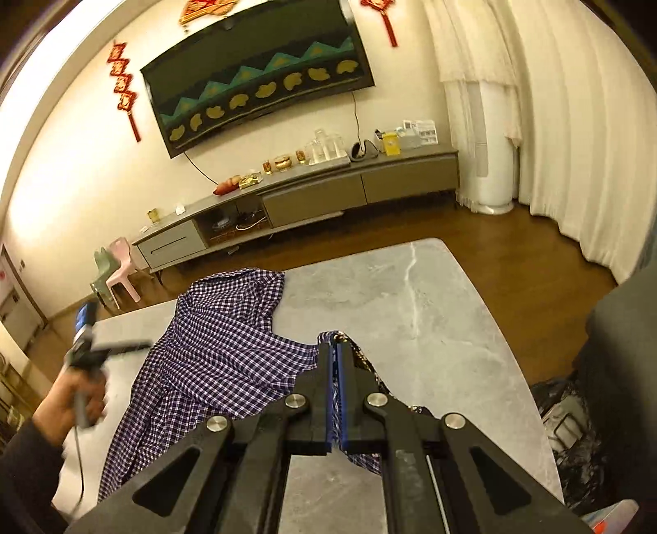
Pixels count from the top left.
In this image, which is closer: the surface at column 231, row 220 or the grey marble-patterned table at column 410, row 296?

the grey marble-patterned table at column 410, row 296

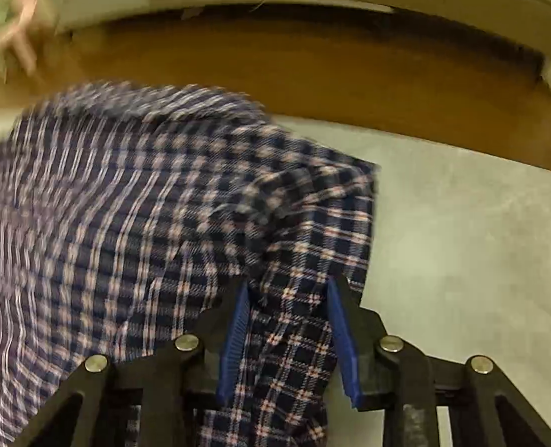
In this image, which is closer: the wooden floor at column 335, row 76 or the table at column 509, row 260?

the table

